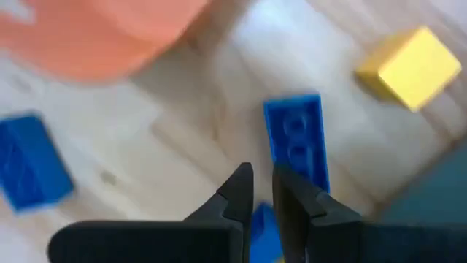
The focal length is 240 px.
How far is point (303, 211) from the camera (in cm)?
6.5
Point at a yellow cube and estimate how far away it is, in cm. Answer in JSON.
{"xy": [411, 66], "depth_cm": 11.7}
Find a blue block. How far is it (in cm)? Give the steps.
Position in the image: (292, 113)
Edges: (270, 148), (324, 142)
Size in pixels = sqrt((324 - 270)**2 + (148 - 142)**2) = 54 px
True size ~ 3.2 cm
Depth = focal length * true size / size in pixels = 240 * 3.2 / 54 = 14.2 cm
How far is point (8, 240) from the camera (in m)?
0.206
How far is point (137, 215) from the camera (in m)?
0.190
